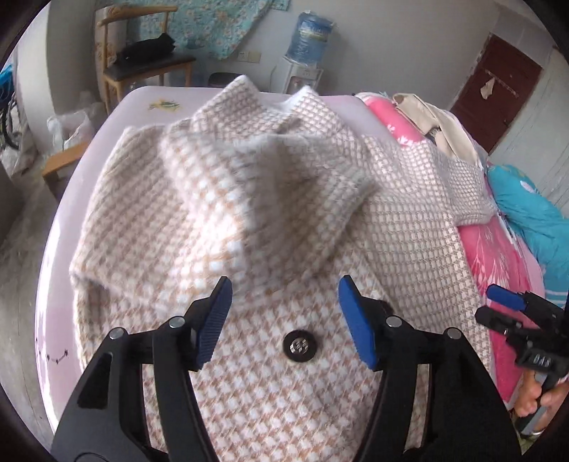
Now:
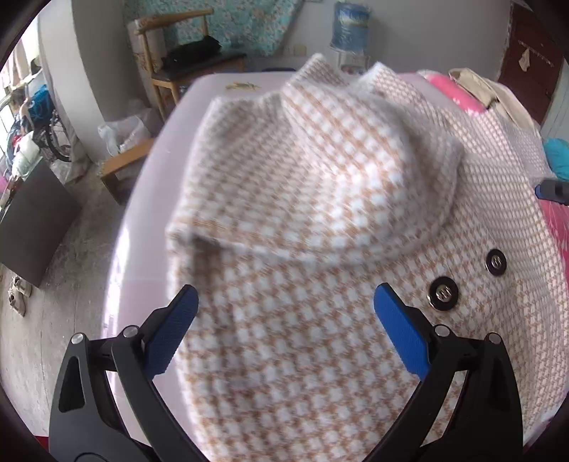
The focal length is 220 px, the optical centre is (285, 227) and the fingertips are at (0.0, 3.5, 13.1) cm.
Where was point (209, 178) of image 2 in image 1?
[99, 224]
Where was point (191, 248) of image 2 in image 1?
[86, 285]
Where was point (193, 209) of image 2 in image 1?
[83, 255]
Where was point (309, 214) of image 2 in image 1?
[169, 267]
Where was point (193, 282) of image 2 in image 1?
[88, 314]
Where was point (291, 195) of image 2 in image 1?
[161, 244]
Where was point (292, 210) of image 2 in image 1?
[157, 262]
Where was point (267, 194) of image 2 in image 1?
[141, 243]
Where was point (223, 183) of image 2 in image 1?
[108, 230]
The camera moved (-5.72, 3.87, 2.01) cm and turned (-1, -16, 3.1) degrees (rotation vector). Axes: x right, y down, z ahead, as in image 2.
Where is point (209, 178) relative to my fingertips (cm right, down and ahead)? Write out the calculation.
In image 1: (99, 224)
Lens distortion: too large to triangulate
Estimated depth ≈ 16.2 cm
Right of the camera ≈ -5.9 cm
Down from the camera ≈ -3.9 cm
Offset = (right, down, depth) - fingertips = (-5.9, -3.9, 16.2) - (0.0, 3.5, 13.1) = (-5.9, -7.4, 3.1) cm
Between the fingers? no
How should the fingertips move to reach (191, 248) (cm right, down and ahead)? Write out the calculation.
In image 1: (86, 285)
Lens distortion: too large to triangulate
Estimated depth ≈ 14.1 cm
Right of the camera ≈ -6.5 cm
Down from the camera ≈ 1.5 cm
Offset = (right, down, depth) - fingertips = (-6.5, 1.5, 14.1) - (0.0, 3.5, 13.1) = (-6.5, -2.0, 1.0) cm
Between the fingers? no
